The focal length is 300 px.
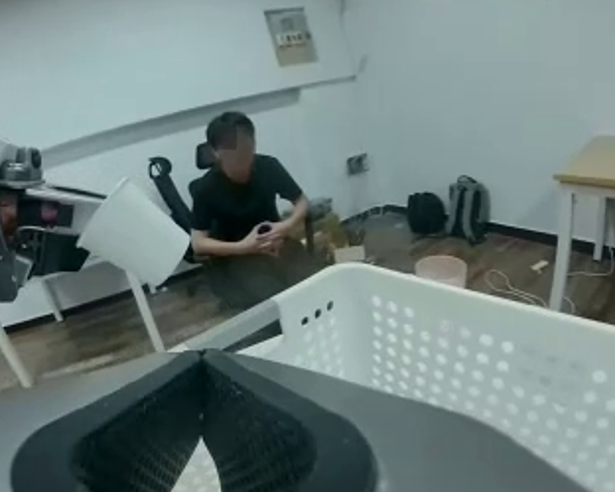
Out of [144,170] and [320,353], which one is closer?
[320,353]

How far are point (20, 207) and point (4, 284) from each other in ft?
0.23

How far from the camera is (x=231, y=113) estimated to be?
1182mm

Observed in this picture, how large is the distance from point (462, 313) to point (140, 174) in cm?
243.5

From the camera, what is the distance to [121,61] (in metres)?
1.74

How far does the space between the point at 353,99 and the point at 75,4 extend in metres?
2.73

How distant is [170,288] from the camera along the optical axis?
243.5 cm

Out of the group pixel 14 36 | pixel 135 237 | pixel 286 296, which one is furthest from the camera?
pixel 14 36

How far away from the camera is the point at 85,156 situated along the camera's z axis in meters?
1.82

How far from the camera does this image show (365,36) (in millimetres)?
2561

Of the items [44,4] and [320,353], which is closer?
[320,353]

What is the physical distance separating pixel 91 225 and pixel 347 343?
10.07 inches

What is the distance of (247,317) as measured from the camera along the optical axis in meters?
0.23

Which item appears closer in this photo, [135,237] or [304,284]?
[135,237]

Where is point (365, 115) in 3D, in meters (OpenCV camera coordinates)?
(0.649, -1.314, 3.006)

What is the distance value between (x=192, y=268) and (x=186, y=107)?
1.42m

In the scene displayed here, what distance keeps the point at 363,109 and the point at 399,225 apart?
1.22 m

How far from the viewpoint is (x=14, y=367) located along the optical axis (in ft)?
3.87

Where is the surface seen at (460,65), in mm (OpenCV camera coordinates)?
(1253, -1298, 2087)

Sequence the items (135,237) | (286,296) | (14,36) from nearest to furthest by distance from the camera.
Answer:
(135,237)
(286,296)
(14,36)

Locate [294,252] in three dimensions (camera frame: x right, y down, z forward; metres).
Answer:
(-0.060, 0.034, 1.478)

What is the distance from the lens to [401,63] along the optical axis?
96.74 inches

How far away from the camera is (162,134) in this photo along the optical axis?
2.10m
